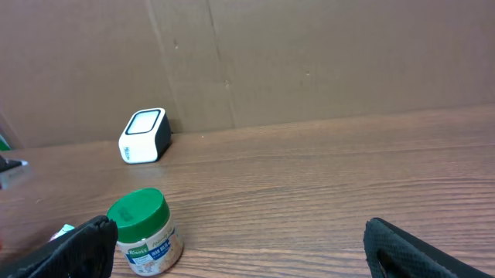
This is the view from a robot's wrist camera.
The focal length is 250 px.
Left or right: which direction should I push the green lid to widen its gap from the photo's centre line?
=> Left.
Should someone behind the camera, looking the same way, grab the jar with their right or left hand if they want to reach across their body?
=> Right.
